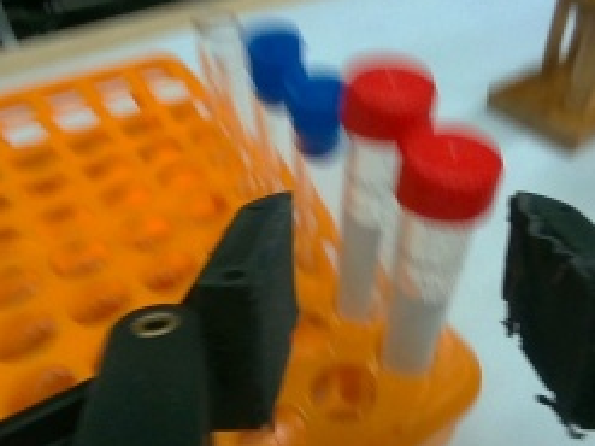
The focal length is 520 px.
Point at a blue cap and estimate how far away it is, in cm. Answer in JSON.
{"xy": [273, 39], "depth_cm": 14.1}
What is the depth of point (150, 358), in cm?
6.3
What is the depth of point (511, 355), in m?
0.208
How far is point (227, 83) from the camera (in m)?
0.180
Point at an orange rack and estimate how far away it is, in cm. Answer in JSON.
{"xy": [90, 184], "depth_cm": 20.2}
